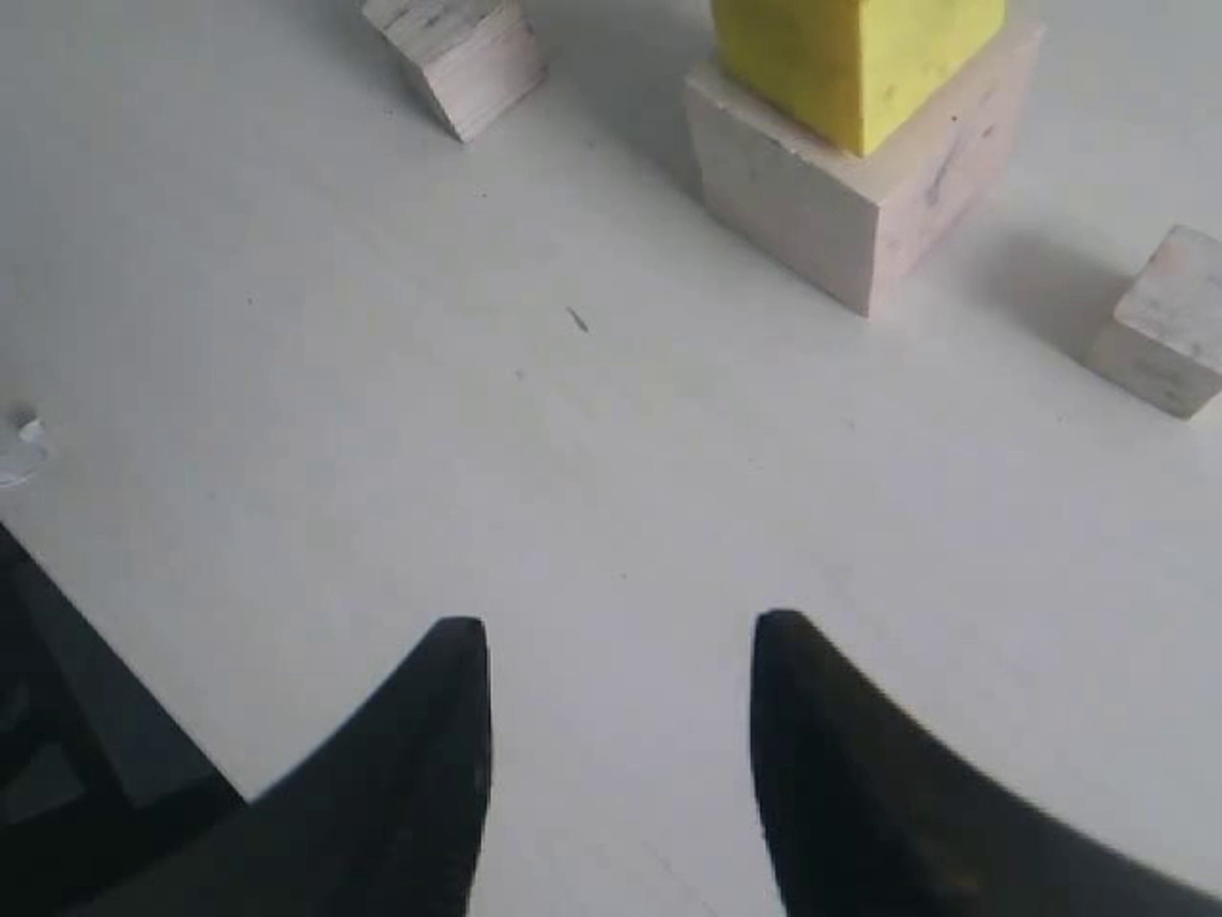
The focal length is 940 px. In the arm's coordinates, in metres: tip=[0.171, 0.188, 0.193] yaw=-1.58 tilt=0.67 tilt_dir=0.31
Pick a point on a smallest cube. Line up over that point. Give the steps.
Smallest cube: pixel (1169, 323)
Going straight down, the gripper lands at: (747, 690)
Error right in the image ≈ 0.132 m
Error up in the image ≈ 0.110 m
Image right, in the arm's axes = (cos(yaw), sin(yaw)) = (cos(-1.58), sin(-1.58)) = (-0.009, -1.000)
Image up, in the arm's axes = (-sin(yaw), cos(yaw)) = (1.000, -0.009)
Move = error right · image right + error up · image up = 0.132 · (-0.009, -1.000) + 0.110 · (1.000, -0.009) = (0.109, -0.133) m
Goal = tip + move = (0.171, 0.188) + (0.109, -0.133) = (0.280, 0.055) m
Length of the move = √(0.109² + (-0.133)²) = 0.172 m
Lined up to begin with (within 0.02 m)? 0.172 ≥ 0.02, so no
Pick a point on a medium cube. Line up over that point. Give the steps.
Medium cube: pixel (457, 56)
Going straight down, the gripper lands at: (747, 690)
Error right in the image ≈ -0.110 m
Error up in the image ≈ 0.248 m
Image right, in the arm's axes = (cos(yaw), sin(yaw)) = (cos(-1.58), sin(-1.58)) = (-0.009, -1.000)
Image up, in the arm's axes = (-sin(yaw), cos(yaw)) = (1.000, -0.009)
Move = error right · image right + error up · image up = -0.110 · (-0.009, -1.000) + 0.248 · (1.000, -0.009) = (0.249, 0.108) m
Goal = tip + move = (0.171, 0.188) + (0.249, 0.108) = (0.420, 0.296) m
Length of the move = √(0.249² + 0.108²) = 0.271 m
Lined up to begin with (within 0.02 m)? 0.271 ≥ 0.02, so no
